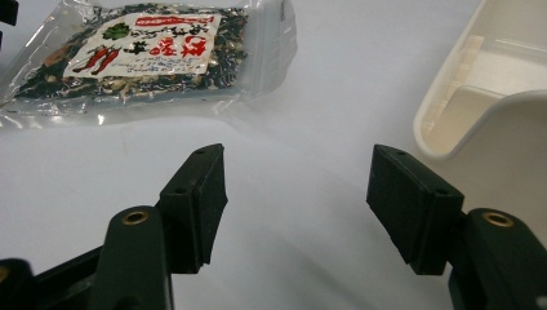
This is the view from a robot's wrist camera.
The camera sees the surface at 65,110 at a depth of 8.4 inches.
The surface at 307,45 is at a depth of 10.5 inches.
The distance from the surface at 416,296 to the surface at 65,110 is 10.2 inches.
The straight-line distance between the surface at 307,45 and the surface at 204,92 is 4.6 inches.
In the real scene, the surface at 259,257 and the surface at 240,51 are separated by 7.1 inches, point to point.
The depth gap between the surface at 213,151 and the farther surface at 240,51 is 6.0 inches.
